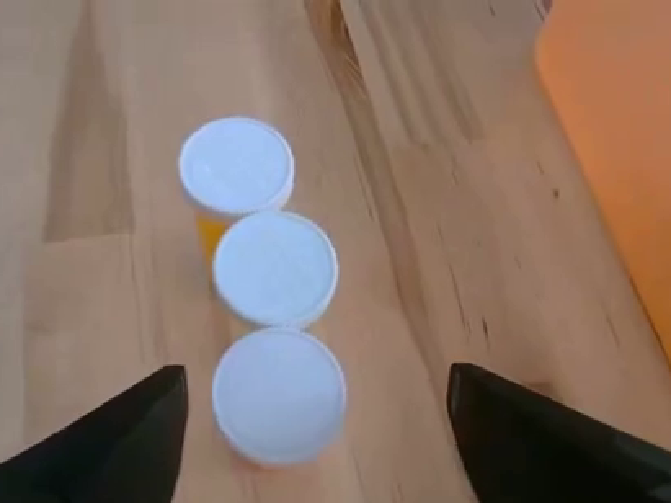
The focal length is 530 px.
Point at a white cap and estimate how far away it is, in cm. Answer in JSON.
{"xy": [281, 391], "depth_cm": 10.1}
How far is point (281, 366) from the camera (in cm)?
10.3
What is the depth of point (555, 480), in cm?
7.2
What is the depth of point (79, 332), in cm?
16.3
